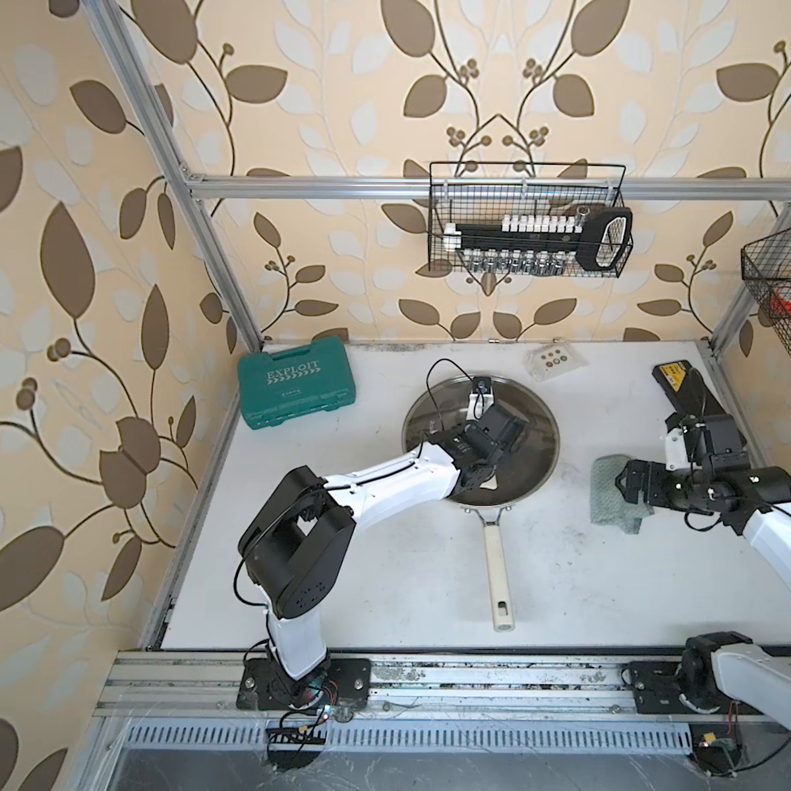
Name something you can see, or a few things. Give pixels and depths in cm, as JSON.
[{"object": "green microfibre cloth", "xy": [609, 505], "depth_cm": 92.8}, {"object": "black socket set holder", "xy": [599, 238], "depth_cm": 85.0}, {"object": "green plastic tool case", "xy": [283, 383], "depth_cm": 108.5}, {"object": "brown frying pan cream handle", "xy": [504, 621], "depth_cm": 70.2}]
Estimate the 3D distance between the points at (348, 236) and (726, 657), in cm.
97.4
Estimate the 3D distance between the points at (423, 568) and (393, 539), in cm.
7.6
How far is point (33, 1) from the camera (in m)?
0.65
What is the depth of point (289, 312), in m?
1.20
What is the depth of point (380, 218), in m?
1.00
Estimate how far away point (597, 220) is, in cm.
82.0
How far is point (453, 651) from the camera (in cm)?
80.2
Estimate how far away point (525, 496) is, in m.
0.87
